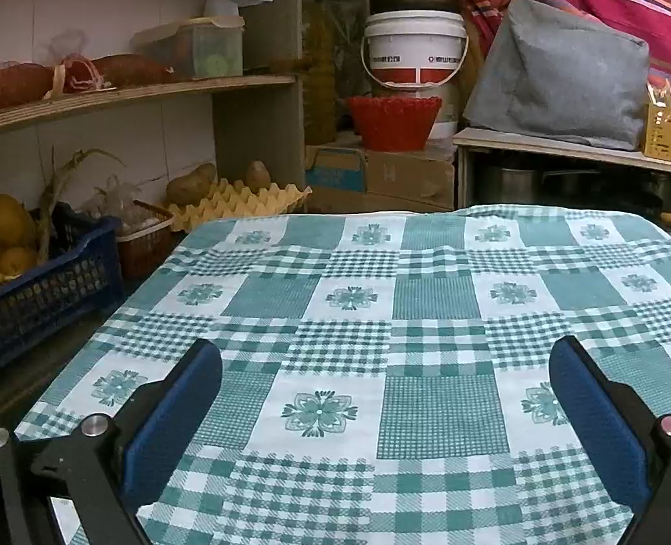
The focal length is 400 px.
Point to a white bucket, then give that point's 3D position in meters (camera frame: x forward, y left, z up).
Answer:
(416,45), at (0.923, -0.204, 0.599)

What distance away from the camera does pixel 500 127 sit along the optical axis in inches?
38.12

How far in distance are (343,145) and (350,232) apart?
18.99 inches

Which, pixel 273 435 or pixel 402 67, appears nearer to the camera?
pixel 273 435

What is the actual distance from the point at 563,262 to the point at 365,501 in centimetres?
36.4

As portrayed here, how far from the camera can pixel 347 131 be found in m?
1.169

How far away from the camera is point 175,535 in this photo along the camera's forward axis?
0.547ft

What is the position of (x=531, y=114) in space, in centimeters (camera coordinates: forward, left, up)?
(87.7, -49.7, 40.0)

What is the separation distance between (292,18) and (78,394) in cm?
82.4

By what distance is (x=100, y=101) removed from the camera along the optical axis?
0.408 metres

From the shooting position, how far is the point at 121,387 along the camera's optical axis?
10.65 inches

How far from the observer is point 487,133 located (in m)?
0.935

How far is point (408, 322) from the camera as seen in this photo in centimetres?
34.1

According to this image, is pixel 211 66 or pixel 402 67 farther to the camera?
pixel 402 67

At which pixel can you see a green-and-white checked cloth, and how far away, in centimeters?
[384, 311], 36.0 centimeters

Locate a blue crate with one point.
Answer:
(14, 298)

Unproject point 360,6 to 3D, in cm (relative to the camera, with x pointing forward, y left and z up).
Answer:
(105.9, -5.9, 83.0)

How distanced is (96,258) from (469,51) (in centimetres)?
110.0

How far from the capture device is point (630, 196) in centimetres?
82.6
